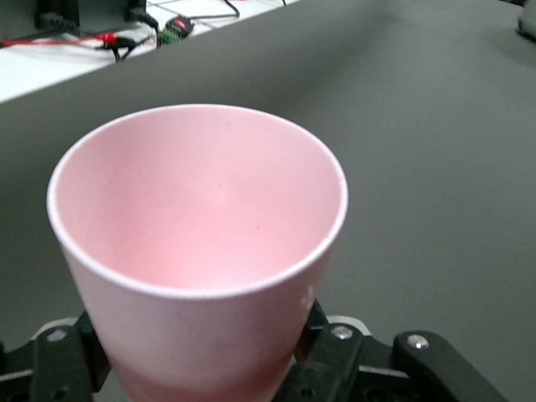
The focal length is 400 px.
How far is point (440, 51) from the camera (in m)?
0.736
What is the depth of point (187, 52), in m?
0.532
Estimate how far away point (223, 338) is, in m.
0.080
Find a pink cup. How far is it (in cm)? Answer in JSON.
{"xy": [197, 216], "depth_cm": 13.9}
